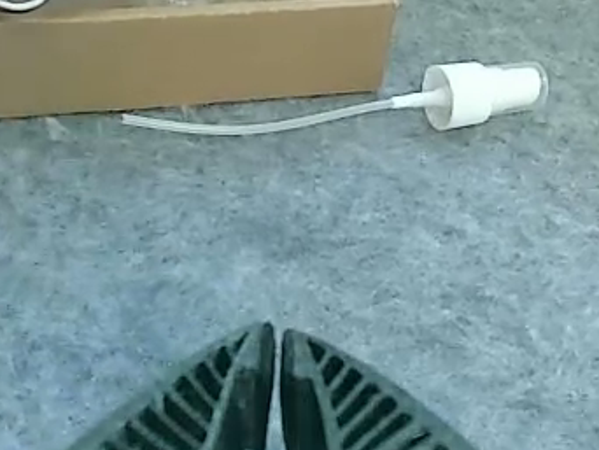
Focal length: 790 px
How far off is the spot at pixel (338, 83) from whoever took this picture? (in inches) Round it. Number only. 11
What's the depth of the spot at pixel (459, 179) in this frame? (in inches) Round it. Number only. 10
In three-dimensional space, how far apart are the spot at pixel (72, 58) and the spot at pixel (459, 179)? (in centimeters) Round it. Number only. 13
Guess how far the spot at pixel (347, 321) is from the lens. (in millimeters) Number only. 228
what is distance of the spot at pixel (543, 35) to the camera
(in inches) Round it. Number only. 13
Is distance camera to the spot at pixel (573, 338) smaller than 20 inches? yep
